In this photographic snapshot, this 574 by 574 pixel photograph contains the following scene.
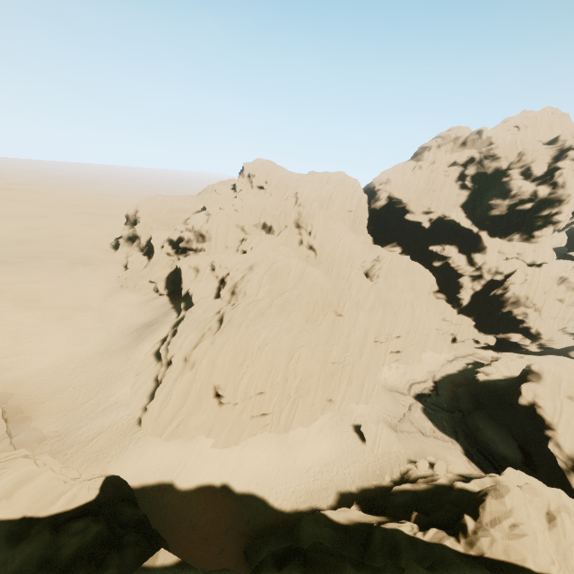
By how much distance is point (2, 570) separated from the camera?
10.9 meters

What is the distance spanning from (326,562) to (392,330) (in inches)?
1688

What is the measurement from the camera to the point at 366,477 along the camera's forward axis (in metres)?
28.9

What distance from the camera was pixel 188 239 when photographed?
180 feet

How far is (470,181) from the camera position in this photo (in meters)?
58.5

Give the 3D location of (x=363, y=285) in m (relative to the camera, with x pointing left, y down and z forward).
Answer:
(-12.07, -0.21, 45.19)

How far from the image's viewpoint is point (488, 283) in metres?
52.7

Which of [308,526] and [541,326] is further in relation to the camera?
[541,326]

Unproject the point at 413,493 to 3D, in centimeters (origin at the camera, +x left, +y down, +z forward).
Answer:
(-1072, 1747, 2425)

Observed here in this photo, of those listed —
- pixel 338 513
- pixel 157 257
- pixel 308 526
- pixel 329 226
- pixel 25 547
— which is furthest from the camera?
pixel 157 257

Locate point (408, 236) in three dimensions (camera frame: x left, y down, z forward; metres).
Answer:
(-26.76, -11.16, 63.19)

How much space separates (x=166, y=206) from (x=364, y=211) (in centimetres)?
4884

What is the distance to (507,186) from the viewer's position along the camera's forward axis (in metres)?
52.0

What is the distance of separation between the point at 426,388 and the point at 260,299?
2889 centimetres

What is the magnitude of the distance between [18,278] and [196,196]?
144 ft

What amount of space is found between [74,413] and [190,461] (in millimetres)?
13037

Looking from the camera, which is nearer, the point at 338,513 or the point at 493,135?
the point at 338,513

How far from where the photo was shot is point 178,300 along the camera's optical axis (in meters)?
48.8

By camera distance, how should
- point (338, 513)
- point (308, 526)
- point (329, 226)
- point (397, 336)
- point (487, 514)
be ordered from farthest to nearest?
1. point (329, 226)
2. point (397, 336)
3. point (338, 513)
4. point (308, 526)
5. point (487, 514)

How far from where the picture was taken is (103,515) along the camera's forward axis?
1459cm

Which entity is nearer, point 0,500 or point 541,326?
point 0,500

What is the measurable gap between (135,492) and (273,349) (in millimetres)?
16212

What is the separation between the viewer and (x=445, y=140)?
63938mm
